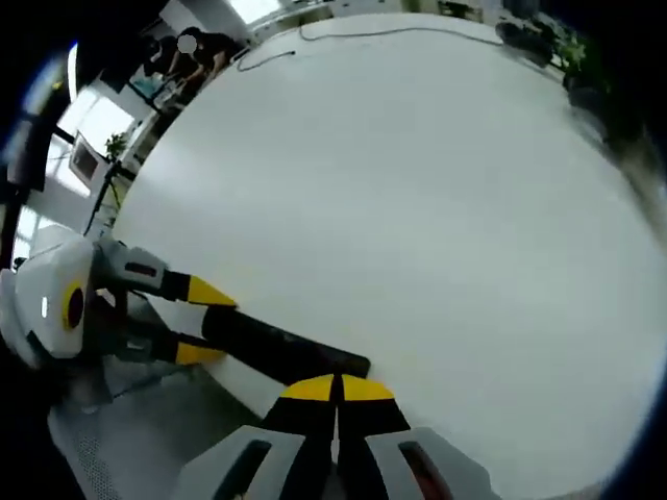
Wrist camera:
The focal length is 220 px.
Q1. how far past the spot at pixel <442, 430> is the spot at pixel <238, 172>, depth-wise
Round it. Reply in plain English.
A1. Compared with the spot at pixel <442, 430>, the spot at pixel <238, 172> is farther from the lens by 13 centimetres.

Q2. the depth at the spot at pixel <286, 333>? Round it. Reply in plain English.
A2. Along the camera's viewing axis, the spot at pixel <286, 333> is 15 centimetres out.

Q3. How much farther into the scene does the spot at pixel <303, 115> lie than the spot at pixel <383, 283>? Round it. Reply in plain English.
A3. Depth-wise, the spot at pixel <303, 115> exceeds the spot at pixel <383, 283> by 8 centimetres.

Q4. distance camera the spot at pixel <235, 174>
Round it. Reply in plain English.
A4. The spot at pixel <235, 174> lies at roughly 23 centimetres from the camera.

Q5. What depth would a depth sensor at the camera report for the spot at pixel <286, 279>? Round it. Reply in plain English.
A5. From where the picture was taken, the spot at pixel <286, 279> is about 17 centimetres away.

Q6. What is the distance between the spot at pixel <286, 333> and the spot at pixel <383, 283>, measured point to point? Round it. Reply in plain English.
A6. distance from the spot at pixel <286, 333> to the spot at pixel <383, 283> is roughly 8 centimetres

